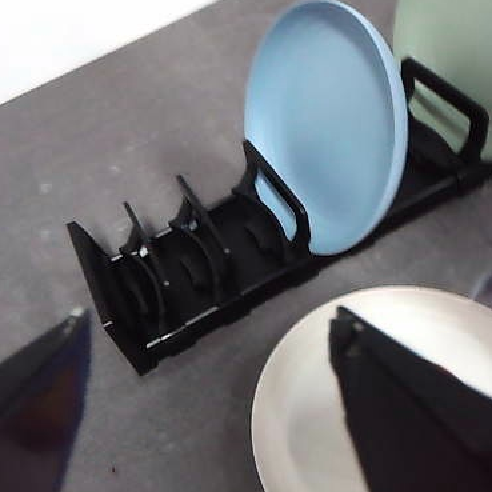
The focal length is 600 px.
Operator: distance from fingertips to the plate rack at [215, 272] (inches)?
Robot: 14.9 in
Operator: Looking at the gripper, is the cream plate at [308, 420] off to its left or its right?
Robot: Right
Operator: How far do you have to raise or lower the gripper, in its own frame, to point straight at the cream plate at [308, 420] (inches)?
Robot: Down 8.8 in
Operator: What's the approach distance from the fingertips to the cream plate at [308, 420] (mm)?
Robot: 237 mm
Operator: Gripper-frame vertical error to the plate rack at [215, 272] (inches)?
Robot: Down 6.3 in
